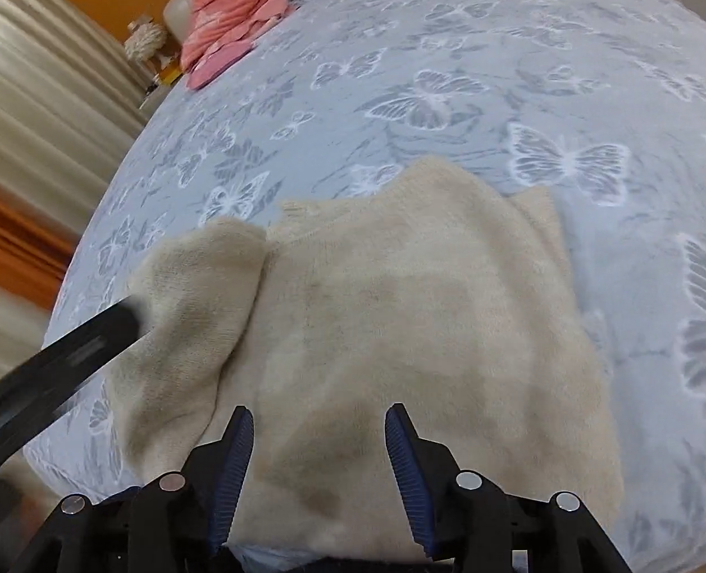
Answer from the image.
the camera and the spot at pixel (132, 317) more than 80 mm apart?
yes
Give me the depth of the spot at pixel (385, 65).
425 mm.
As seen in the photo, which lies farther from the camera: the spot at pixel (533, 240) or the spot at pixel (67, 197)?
the spot at pixel (67, 197)
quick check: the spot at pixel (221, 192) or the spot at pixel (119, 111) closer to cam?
The spot at pixel (221, 192) is nearer the lens.
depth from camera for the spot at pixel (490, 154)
The spot at pixel (490, 154) sits about 267 mm away.
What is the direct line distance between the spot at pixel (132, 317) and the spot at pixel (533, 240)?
Straight line: 205 mm.
